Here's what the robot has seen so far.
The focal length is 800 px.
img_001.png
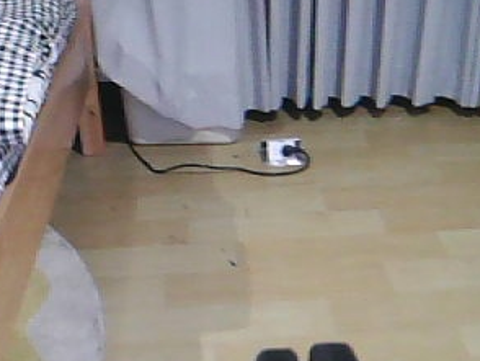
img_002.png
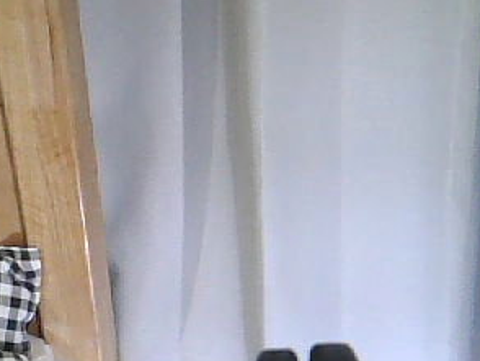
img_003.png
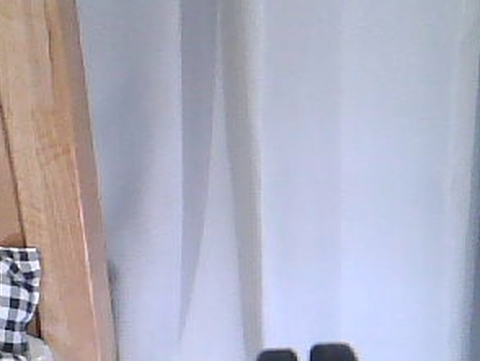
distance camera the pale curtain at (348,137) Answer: 86 cm, roughly.
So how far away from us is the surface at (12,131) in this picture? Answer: Roughly 75 cm.
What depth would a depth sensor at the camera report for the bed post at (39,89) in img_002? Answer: Close to 76 cm.
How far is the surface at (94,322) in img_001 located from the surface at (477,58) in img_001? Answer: Around 148 cm, point to point.
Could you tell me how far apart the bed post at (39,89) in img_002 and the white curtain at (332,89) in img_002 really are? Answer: Looks like 29 cm.
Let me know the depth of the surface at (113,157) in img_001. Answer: 234 cm from the camera.
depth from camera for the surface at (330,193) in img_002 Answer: Roughly 88 cm.
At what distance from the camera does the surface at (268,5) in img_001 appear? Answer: It's about 239 cm away.
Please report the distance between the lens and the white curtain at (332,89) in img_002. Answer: 84 cm, roughly.
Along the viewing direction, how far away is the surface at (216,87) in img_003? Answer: The camera is 89 cm from the surface at (216,87) in img_003.
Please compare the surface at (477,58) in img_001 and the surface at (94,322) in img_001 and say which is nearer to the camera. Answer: It's the surface at (94,322) in img_001.
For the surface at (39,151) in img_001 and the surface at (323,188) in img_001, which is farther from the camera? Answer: The surface at (323,188) in img_001 sits farther back.
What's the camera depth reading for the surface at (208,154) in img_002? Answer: Looks like 94 cm.
